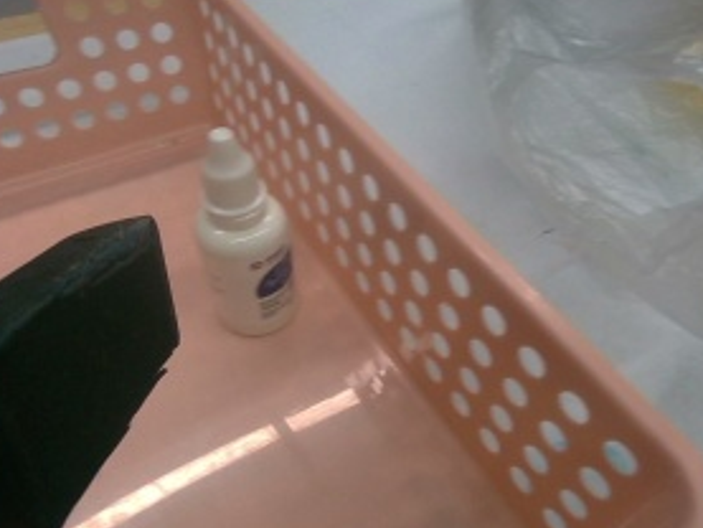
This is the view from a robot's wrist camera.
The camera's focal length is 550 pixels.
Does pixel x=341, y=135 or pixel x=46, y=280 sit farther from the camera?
pixel x=341, y=135
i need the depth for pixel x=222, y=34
9.4 inches
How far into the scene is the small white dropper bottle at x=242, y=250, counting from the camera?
7.2 inches
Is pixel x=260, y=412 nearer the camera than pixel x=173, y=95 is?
yes
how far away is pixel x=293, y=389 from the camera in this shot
8.0 inches
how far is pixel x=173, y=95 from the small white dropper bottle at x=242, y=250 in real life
5.3 inches
